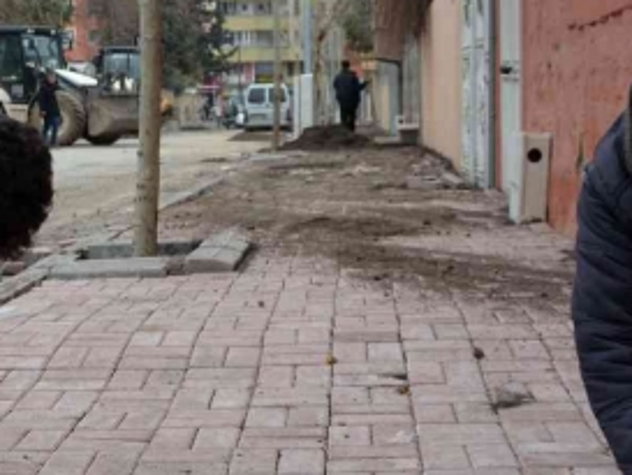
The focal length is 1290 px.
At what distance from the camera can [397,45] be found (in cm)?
2593

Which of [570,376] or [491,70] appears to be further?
[491,70]

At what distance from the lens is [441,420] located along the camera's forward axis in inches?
159

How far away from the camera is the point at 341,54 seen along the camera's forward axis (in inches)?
1663

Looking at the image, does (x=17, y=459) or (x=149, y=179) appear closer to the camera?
(x=17, y=459)

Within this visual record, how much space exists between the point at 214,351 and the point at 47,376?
73cm

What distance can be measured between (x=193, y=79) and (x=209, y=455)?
56375 mm

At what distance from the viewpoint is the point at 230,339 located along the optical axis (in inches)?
211

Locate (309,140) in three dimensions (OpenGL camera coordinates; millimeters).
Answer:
(-158, 1932, -25966)

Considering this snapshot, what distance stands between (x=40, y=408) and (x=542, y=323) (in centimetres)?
230

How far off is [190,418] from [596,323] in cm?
169

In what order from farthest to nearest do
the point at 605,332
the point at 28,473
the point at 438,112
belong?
the point at 438,112 → the point at 28,473 → the point at 605,332

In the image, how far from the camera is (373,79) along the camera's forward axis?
123ft

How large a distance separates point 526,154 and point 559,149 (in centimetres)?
50

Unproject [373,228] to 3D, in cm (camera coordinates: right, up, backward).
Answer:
(42, 6, -962)

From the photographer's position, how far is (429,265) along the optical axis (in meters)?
7.45

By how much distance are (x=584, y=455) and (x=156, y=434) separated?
4.22 feet

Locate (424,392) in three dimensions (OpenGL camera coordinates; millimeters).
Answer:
(368, -529, -4395)

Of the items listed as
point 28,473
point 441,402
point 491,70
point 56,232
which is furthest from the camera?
point 491,70

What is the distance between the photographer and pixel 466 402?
4.25 m

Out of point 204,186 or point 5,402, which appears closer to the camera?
point 5,402

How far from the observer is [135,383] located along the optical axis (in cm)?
462

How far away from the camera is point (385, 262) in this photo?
7.59m
